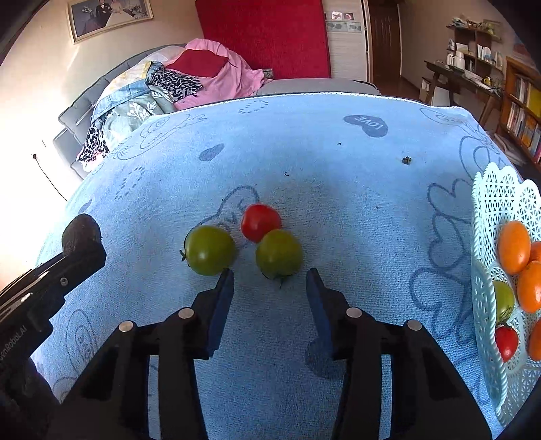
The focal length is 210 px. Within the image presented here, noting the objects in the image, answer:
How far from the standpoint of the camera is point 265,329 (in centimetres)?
11.4

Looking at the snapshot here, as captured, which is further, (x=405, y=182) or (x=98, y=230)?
(x=405, y=182)

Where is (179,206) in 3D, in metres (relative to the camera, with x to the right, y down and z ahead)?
(-0.090, -0.016, 0.197)

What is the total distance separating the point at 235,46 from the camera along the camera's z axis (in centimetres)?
214.8

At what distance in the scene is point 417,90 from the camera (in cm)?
251.1

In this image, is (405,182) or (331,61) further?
(331,61)

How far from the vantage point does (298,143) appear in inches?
9.07

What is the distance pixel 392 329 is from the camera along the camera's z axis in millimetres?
65

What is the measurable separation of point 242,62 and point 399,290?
2.176 m

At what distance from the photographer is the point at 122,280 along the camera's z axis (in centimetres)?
15.0

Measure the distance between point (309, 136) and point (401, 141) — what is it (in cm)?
11.7

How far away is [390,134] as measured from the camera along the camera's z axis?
0.217 meters

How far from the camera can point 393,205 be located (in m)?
0.151

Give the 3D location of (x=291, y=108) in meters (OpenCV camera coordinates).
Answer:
(0.039, -0.190, 0.310)

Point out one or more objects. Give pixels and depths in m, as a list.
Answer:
- round red tomato [260, 221]: 0.141 m
- nubby blue towel [355, 189]: 0.170 m

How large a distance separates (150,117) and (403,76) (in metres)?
5.310

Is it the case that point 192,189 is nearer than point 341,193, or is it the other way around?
point 341,193

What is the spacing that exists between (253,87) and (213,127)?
5.469 feet
